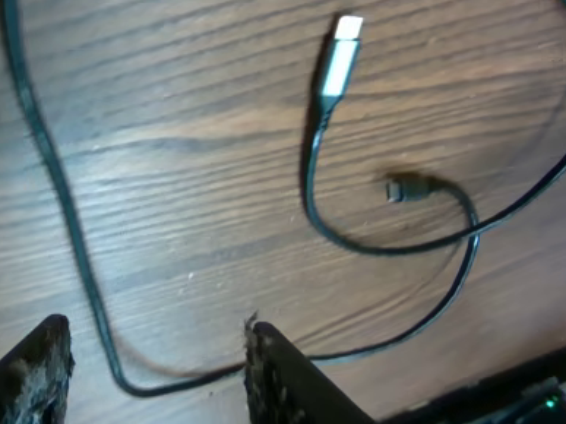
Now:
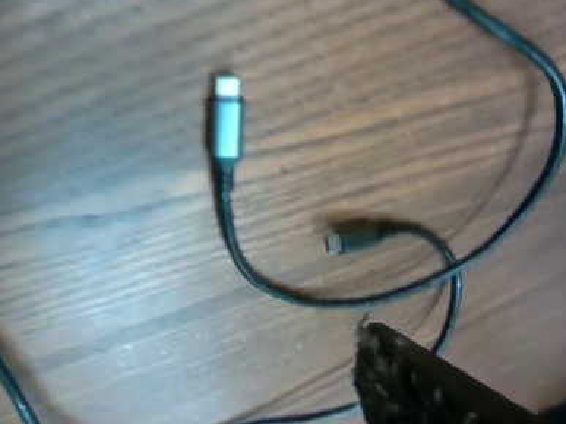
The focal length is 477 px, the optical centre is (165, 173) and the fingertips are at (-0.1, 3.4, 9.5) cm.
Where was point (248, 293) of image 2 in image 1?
[305, 234]
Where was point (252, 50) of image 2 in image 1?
out of view
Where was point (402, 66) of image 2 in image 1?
[487, 30]
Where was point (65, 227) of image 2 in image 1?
[170, 148]
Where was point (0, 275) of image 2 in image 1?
[103, 190]
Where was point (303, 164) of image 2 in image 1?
[382, 113]
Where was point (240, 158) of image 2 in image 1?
[341, 97]
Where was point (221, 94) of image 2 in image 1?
[340, 33]
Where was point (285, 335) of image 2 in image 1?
[324, 278]
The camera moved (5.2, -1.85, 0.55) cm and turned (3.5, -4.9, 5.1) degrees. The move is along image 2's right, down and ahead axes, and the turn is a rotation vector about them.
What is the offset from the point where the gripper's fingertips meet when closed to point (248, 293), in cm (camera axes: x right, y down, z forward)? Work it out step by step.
Same point in image 1: (305, 234)
Lens distortion: small
Without the rotation = (305, 234) rotated by (-3.5, 4.9, -5.1) degrees = (359, 251)
Parallax in x = 359 - 248 = 111 px
Pixels from centre = 359 - 165 = 194 px
Depth = (focal length * move right - pixels from centre * move ahead) / parallax = (477 * 5.2 - 194 * 0.55) / 111 = (2480.4 - 106.7) / 111 = 2373.7 / 111 = 21.4 cm
Right of the camera = (x - centre x) * depth / focal length = (248 - 165) * 21.4 / 477 = 3.7 cm
Down from the camera = (y - centre y) * depth / focal length = (293 - 173) * 21.4 / 477 = 5.4 cm
Offset = (right, down, depth) - fingertips = (3.7, 5.4, 21.4) - (-0.1, 3.4, 9.5) = (3.8, 2.0, 11.9) cm
Is that point where the fingertips would close? no
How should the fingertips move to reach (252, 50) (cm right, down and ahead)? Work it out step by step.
Same point in image 1: out of view, so can't triangulate
Depth by eye: about 15.4 cm
Right of the camera = (x - centre x) * depth / focal length = (252 - 165) * 15.4 / 477 = 2.8 cm
Down from the camera = (y - centre y) * depth / focal length = (50 - 173) * 15.4 / 477 = -4.0 cm
Offset = (right, down, depth) - fingertips = (2.8, -4.0, 15.4) - (-0.1, 3.4, 9.5) = (2.9, -7.4, 5.9) cm
Is that point where the fingertips would close? no
